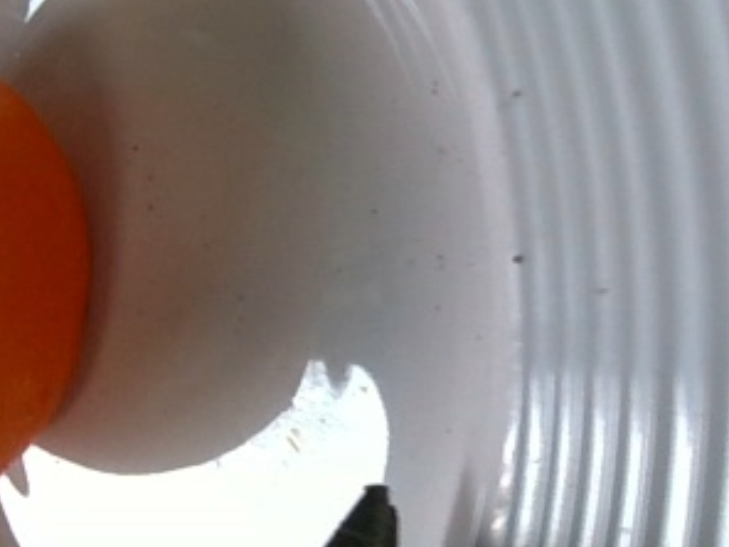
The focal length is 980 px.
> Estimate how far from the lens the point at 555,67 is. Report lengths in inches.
Looks like 2.9 inches.
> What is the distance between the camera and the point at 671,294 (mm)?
Its depth is about 68 millimetres.
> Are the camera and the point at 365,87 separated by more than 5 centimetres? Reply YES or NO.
YES
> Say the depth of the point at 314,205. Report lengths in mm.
125 millimetres or so.
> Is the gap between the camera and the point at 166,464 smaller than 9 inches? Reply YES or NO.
YES
